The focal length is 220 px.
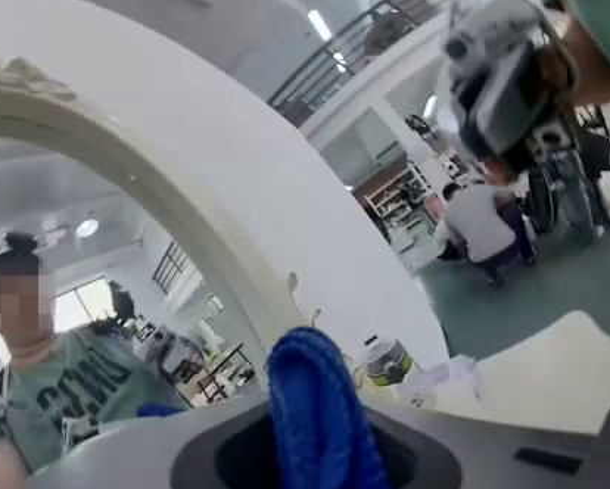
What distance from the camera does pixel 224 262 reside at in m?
0.246

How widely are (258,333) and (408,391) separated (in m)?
0.201

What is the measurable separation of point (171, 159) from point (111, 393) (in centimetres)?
49.8

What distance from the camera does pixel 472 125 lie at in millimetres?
106

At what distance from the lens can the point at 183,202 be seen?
0.791 ft

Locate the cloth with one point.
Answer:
[316,432]

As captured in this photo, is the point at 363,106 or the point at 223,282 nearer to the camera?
the point at 223,282

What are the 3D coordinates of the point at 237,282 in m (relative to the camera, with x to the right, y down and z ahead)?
(-0.076, 0.041, 0.244)

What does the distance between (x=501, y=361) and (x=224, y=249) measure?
55.5cm

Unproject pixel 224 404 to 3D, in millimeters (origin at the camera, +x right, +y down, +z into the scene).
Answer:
(-35, 67, 78)

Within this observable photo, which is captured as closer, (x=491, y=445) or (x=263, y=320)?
(x=491, y=445)

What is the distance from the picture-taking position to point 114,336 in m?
0.456

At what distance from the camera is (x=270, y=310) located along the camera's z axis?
23.4 cm

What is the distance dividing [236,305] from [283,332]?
0.065m

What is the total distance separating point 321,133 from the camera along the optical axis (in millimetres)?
3401

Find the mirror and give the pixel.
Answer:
(13, 271)

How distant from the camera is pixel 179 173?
0.821ft

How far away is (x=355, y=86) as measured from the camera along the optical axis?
3145 mm

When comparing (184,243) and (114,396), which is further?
(114,396)
